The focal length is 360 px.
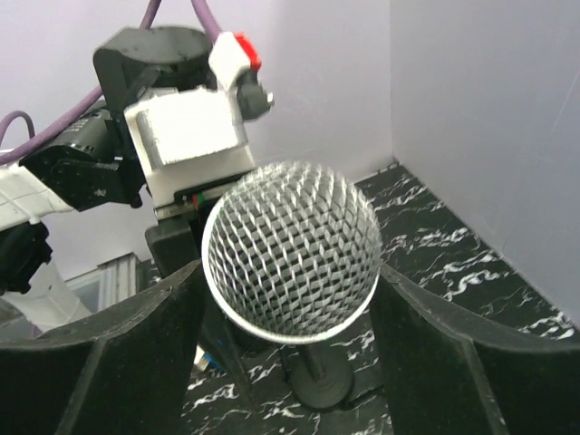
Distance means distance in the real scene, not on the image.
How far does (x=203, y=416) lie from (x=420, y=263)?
0.497 metres

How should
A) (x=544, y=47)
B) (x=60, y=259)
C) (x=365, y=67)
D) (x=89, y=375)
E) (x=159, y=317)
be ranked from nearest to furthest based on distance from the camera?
(x=89, y=375) → (x=159, y=317) → (x=544, y=47) → (x=365, y=67) → (x=60, y=259)

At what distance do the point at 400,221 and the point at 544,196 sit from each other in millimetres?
300

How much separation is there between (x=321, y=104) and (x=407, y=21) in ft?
0.786

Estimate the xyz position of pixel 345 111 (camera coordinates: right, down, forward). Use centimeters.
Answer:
(13.3, -26.4, 85.3)

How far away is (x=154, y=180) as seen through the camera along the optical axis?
0.603 feet

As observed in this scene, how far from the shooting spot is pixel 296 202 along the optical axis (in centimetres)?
11.3

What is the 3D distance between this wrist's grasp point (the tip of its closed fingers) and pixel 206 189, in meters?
0.072

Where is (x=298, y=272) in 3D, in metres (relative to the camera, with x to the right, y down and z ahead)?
(0.003, 0.016, 0.110)

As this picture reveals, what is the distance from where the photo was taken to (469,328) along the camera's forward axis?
0.256 feet

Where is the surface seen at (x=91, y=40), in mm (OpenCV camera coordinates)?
(-342, -310, 603)

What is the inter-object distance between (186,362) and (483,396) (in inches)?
3.66

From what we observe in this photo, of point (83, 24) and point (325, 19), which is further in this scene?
point (325, 19)

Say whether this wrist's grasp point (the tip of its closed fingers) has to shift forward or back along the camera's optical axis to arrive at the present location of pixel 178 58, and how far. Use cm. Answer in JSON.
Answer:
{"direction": "forward", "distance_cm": 5.2}

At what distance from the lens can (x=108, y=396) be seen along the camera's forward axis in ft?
0.226

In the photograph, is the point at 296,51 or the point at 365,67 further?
the point at 365,67

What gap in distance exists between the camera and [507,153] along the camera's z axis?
595mm

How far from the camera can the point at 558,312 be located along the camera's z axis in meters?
0.599

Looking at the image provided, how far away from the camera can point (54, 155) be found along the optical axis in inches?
9.94

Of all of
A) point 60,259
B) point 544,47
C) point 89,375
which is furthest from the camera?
point 60,259

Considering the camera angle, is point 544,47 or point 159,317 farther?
point 544,47

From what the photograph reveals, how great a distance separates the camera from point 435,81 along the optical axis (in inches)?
27.55

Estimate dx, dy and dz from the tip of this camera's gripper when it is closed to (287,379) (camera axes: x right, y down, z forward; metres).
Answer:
(-0.003, 0.253, 0.462)

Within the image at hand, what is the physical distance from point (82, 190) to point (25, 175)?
0.171ft

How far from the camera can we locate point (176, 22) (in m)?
0.625

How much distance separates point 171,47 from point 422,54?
64.3 cm

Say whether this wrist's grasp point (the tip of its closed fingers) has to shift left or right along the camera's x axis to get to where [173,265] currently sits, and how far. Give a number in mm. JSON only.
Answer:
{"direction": "left", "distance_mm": 60}
